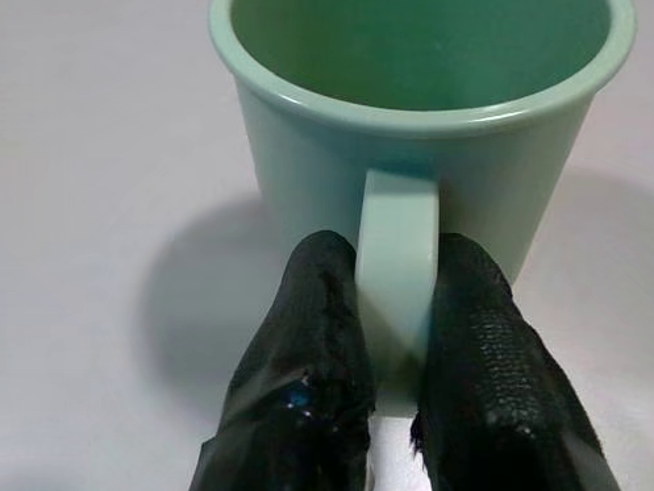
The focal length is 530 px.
* **viewer distance to the spot at pixel (69, 466) (centimetres):** 15.2
* **estimated 3D distance, the spot at pixel (111, 316) to the spot at pixel (486, 367) (centimetres):** 15.0
* **shallower of the spot at pixel (111, 316) and the spot at pixel (174, 445):** spot at pixel (174, 445)
